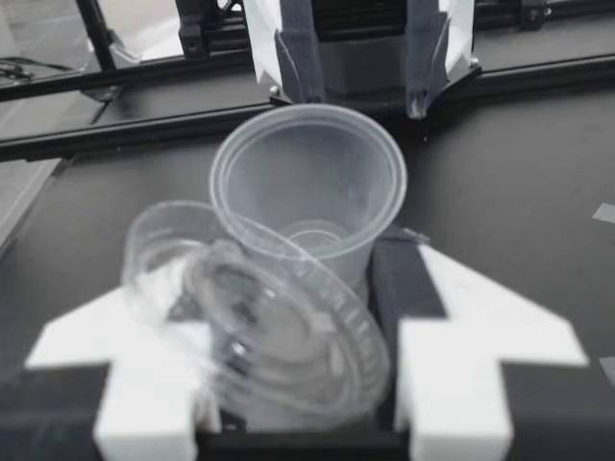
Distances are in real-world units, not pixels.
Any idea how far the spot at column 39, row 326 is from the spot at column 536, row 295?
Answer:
31.9 centimeters
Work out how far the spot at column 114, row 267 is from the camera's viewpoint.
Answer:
45.2 centimeters
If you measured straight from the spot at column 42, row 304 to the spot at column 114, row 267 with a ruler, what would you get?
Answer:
5.5 centimeters
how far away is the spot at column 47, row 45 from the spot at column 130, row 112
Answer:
294.1 centimeters
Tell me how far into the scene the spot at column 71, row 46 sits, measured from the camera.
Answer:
314.7 centimeters
